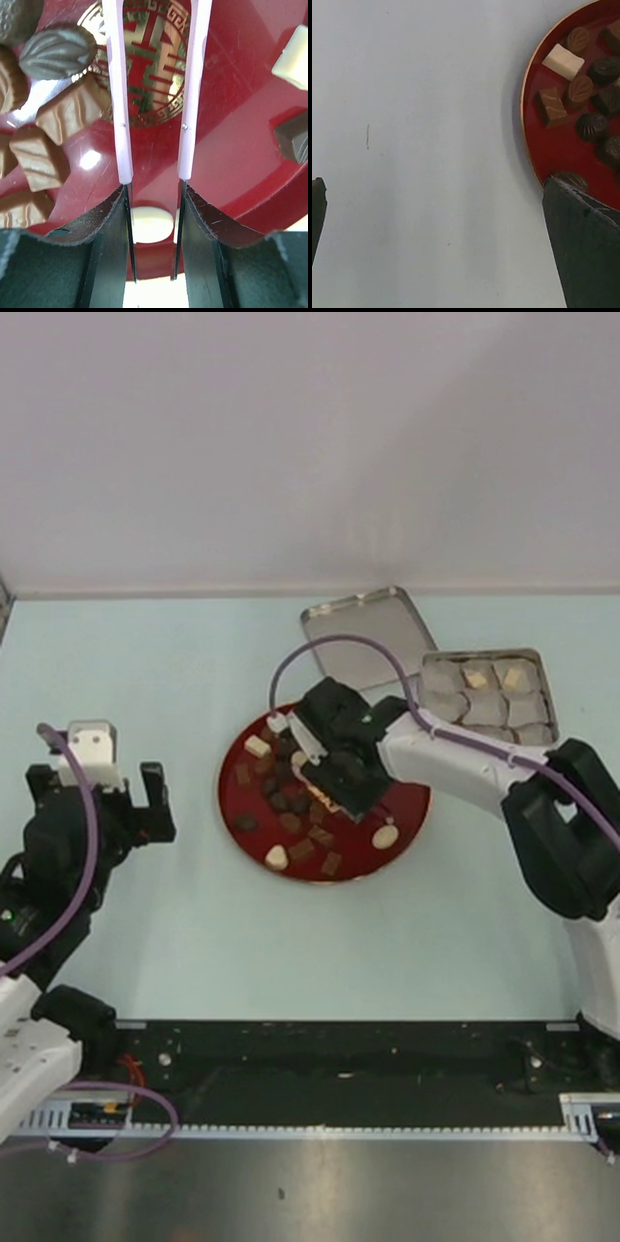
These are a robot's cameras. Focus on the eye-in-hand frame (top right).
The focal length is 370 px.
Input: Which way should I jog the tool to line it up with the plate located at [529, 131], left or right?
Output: Should be right.
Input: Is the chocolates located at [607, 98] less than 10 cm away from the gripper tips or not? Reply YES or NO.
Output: NO
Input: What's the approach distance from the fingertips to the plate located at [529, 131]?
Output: Looks like 0.150 m.
